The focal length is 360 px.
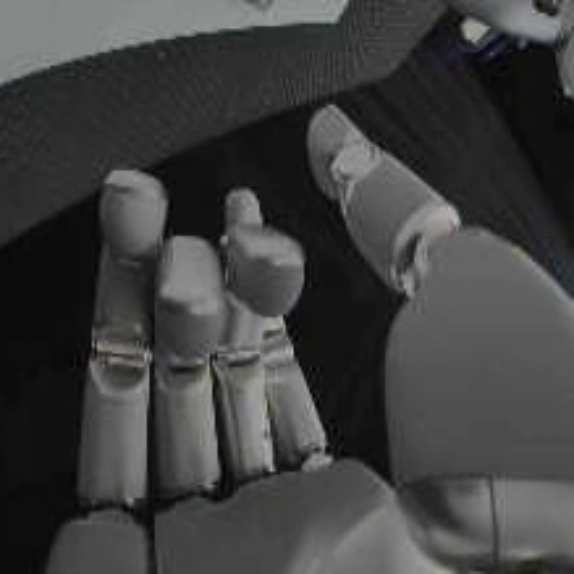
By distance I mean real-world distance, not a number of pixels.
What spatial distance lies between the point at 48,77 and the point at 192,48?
0.110m

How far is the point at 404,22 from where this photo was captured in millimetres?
487

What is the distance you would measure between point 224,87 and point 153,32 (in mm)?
124

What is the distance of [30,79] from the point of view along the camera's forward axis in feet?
0.497

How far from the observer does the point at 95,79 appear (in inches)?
7.47

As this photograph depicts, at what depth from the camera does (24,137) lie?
17.7 cm

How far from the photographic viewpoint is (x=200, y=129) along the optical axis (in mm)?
345

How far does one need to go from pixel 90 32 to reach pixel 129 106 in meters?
0.078

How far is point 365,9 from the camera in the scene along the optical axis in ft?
1.202

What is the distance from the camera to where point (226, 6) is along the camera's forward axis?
219mm

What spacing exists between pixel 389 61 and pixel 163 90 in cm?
51.6

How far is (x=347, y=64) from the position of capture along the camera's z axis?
48.0 cm

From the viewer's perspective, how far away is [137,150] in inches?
11.30

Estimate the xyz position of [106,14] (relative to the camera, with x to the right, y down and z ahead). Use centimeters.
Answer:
(-10.1, -11.4, 15.5)

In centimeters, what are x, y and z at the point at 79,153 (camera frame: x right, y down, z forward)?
(-15.4, -7.6, 23.0)

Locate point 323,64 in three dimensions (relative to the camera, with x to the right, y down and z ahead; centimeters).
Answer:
(4.4, -23.6, 42.6)
